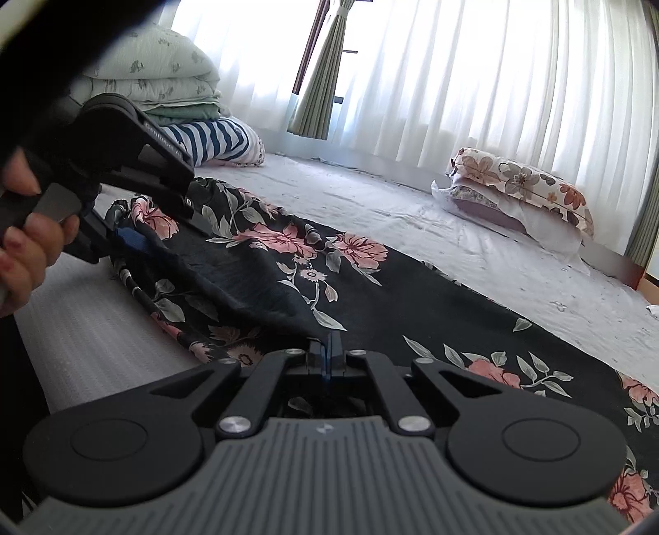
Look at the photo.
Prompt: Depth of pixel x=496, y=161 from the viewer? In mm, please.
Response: 1091mm

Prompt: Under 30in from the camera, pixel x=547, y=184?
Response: No

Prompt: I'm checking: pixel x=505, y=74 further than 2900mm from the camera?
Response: No

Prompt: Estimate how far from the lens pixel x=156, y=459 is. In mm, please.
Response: 41mm

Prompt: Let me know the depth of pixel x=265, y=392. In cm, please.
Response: 6.9cm

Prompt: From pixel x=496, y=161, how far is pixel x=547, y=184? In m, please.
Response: 0.241m

